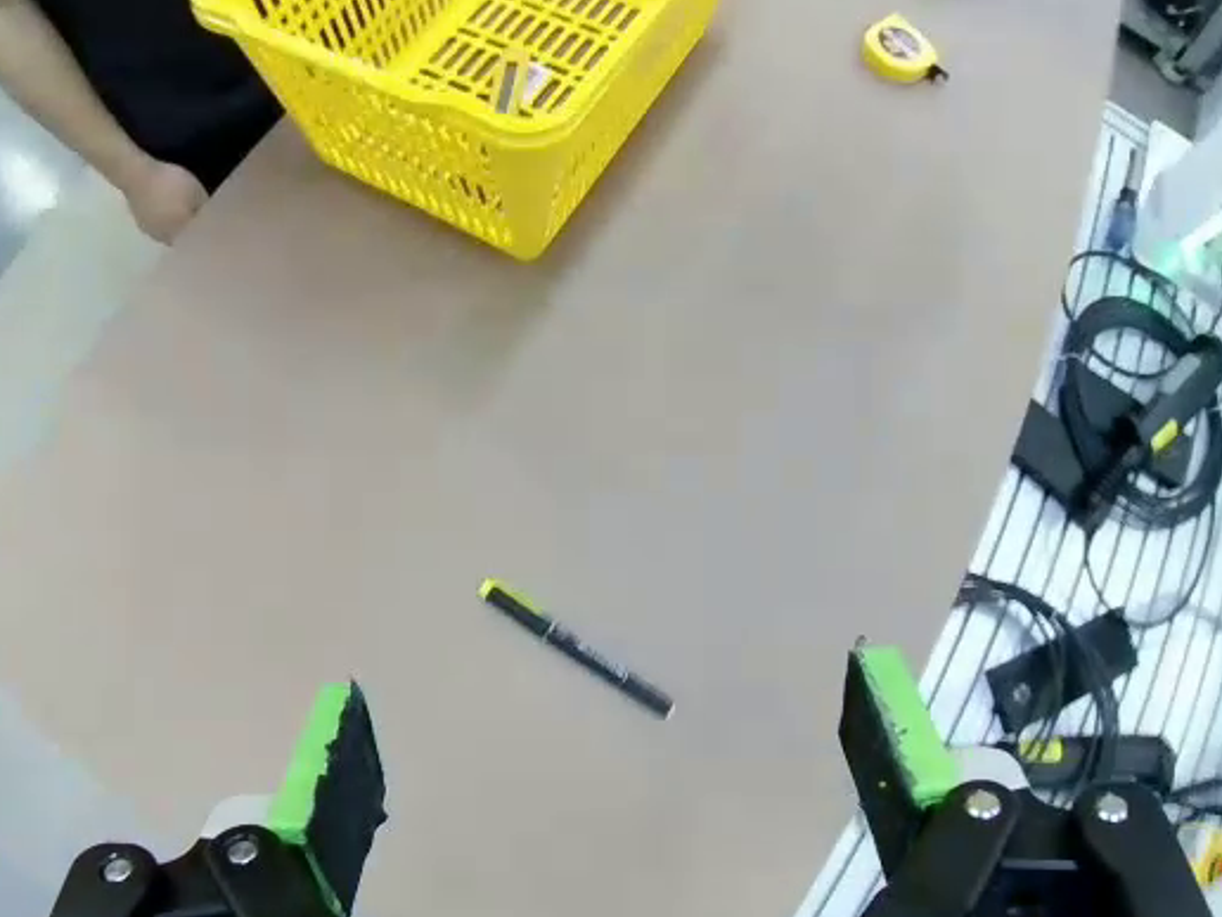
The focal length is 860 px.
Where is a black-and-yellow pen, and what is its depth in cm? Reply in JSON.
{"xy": [576, 652], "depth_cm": 48.7}
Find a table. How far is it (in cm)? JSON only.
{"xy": [742, 373], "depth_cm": 55.2}
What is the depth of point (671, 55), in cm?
54.5
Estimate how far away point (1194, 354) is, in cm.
66.6
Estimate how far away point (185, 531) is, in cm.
51.7
